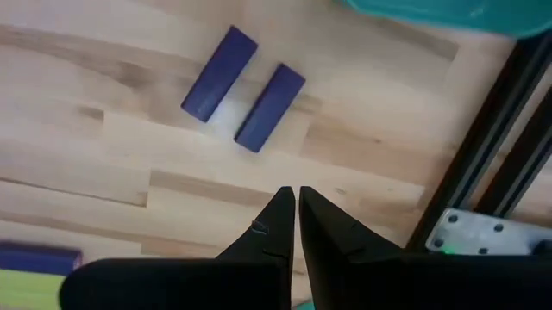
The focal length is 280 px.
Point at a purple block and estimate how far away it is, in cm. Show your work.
Position in the image: (236, 48)
Endpoints: (192, 115), (245, 35)
Span in pixels = √((245 − 192)² + (115 − 35)²) = 96 px
True span ≈ 7.5 cm
Depth = focal length × true span / span in pixels = 280 × 7.5 / 96 = 21.9 cm
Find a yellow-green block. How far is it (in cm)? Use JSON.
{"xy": [29, 289], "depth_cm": 28.3}
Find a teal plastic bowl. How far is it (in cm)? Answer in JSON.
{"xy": [518, 18], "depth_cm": 19.4}
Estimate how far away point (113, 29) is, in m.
0.213
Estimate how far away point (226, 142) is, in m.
0.254
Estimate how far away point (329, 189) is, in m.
0.280
